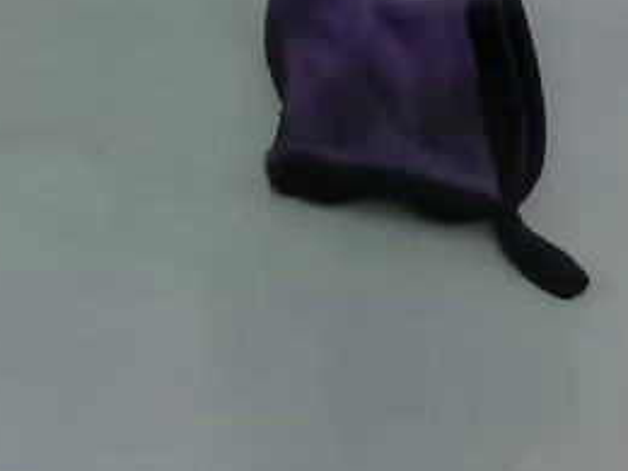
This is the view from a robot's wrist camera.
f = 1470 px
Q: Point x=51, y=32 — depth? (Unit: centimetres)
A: Roughly 61.3 centimetres.
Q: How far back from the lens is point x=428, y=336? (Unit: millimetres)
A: Around 542 millimetres.
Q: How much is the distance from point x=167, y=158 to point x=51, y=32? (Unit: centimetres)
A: Best guess: 8.3 centimetres.
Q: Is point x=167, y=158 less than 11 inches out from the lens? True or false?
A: false
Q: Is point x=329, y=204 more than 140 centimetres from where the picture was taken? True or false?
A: false
